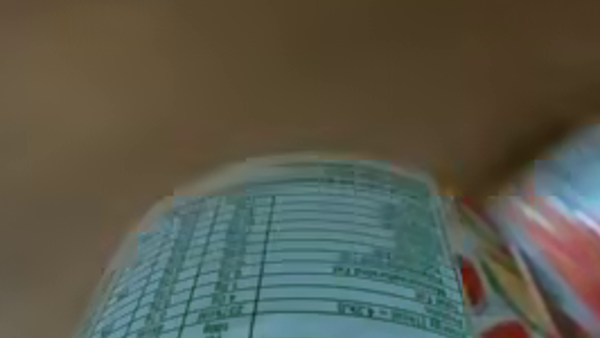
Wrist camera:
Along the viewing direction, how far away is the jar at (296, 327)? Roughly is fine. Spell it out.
seventy-one millimetres
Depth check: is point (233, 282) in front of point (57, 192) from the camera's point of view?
yes
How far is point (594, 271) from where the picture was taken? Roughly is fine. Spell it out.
two hundred fifty-two millimetres
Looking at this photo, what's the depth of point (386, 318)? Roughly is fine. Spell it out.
seventy-three millimetres
